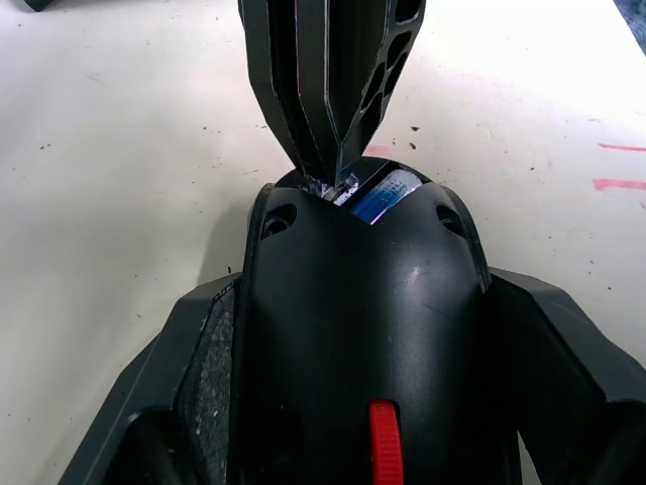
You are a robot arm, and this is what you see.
1. depth from camera for the spot at [293, 297]
It's about 3.2 inches away.
2. The red scroll wheel at [384, 456] further away than the receiver at [337, 185]?
No
3. Of the two, the spot at [434, 149] and the spot at [224, 216], which one is farther back?
The spot at [434, 149].
4. Determine whether the spot at [230, 449] is positioned farther from the camera than the spot at [590, 287].
No
5. Guess how far the spot at [379, 118] is from the lens.
The depth is 3.9 inches.
